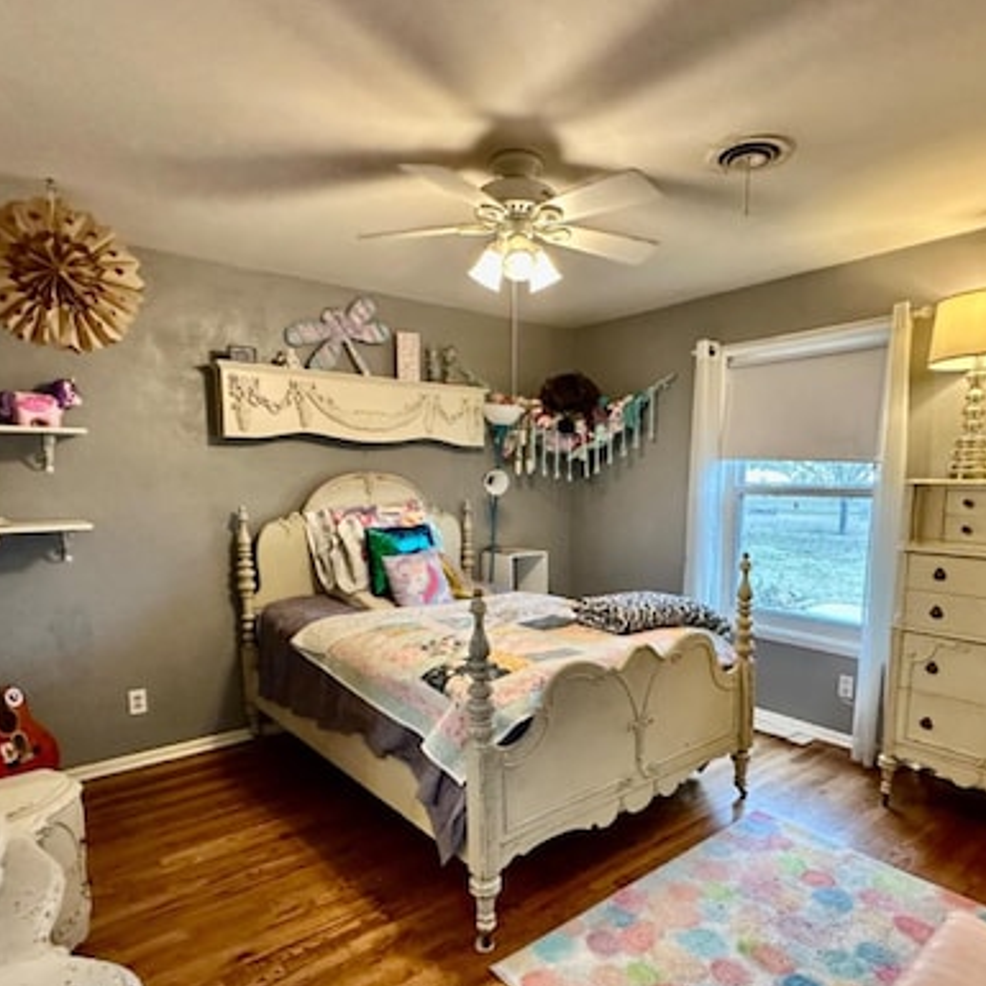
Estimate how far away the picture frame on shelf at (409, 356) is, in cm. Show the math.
Opposite edges: (406, 330), (408, 382)
Real span ≈ 29.5 cm
Apparent span = √((408 - 406)² + (382 - 330)²) = 52 px
Focal length ≈ 690 px
Distance from the camera = focal length · real span / apparent span = 690 · 29.5 / 52 = 391.4 cm
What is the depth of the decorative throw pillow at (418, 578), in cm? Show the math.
Opposite edges: (388, 587), (446, 576)
Real span ≈ 29.6 cm
Apparent span = √((446 - 388)² + (587 - 576)²) = 59 px
Distance from the camera = focal length · real span / apparent span = 690 · 29.6 / 59 = 346.2 cm
